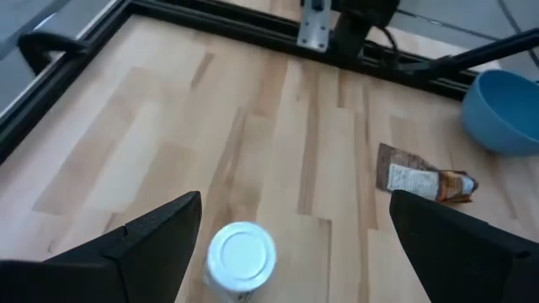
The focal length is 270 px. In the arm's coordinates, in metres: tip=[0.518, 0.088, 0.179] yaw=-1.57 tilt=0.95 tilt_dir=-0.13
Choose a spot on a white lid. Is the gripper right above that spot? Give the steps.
White lid: pixel (242, 252)
Going straight down, the gripper lands at: (265, 253)
Gap right in the picture ≈ -0.015 m
Gap up in the picture ≈ 0.000 m
Picture right, in the arm's axes = (cos(yaw), sin(yaw)) = (cos(-1.57), sin(-1.57)) = (0.001, -1.000)
Picture up, in the arm's axes = (-sin(yaw), cos(yaw)) = (1.000, 0.001)
Move = gap right × picture right + gap up × picture up = -0.015 × (0.001, -1.000) + 0.000 × (1.000, 0.001) = (0.000, 0.015) m
New position = tip + move = (0.518, 0.088) + (0.000, 0.015) = (0.518, 0.103) m
Length of the move = √(0.000² + 0.015²) = 0.015 m
Lined up (within 0.02 m)? 0.015 < 0.02, so yes
